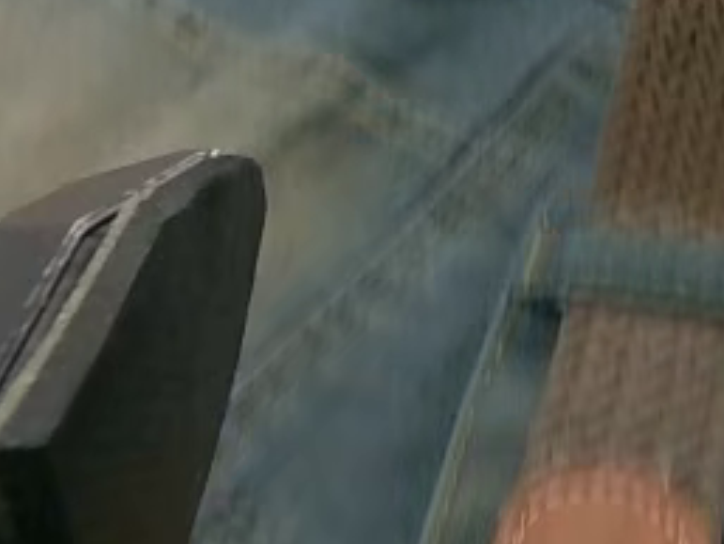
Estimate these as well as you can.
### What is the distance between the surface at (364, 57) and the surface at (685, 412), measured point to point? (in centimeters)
12.1 cm

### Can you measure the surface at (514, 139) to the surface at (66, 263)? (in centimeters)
16.8 cm

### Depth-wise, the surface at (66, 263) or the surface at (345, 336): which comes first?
The surface at (66, 263)

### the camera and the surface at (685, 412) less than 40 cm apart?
Yes

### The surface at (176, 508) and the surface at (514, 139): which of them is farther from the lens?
The surface at (514, 139)

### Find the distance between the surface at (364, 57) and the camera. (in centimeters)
25.8 cm

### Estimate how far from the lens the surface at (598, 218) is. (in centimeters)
20.2 cm

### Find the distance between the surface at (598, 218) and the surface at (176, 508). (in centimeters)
13.3 cm

